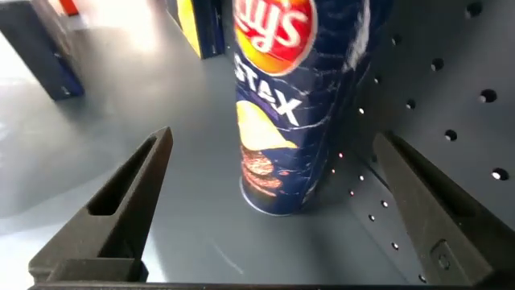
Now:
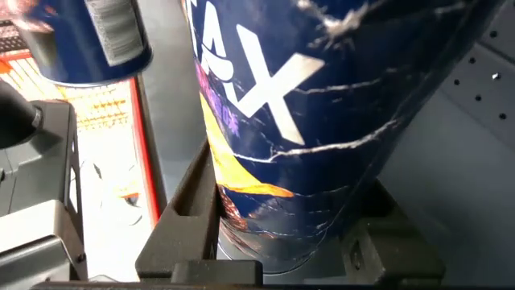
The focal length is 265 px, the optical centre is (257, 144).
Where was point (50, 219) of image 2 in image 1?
out of view
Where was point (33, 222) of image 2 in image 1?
out of view
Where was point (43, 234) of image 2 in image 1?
out of view
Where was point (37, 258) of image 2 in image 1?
out of view
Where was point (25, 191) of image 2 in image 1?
out of view
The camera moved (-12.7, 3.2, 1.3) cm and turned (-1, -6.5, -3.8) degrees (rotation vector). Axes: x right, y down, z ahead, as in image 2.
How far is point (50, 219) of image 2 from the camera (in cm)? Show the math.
Same point in image 1: out of view, so can't triangulate
Estimated depth: about 31.0 cm
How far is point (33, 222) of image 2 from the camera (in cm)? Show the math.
Same point in image 1: out of view, so can't triangulate
Estimated depth: about 30.7 cm
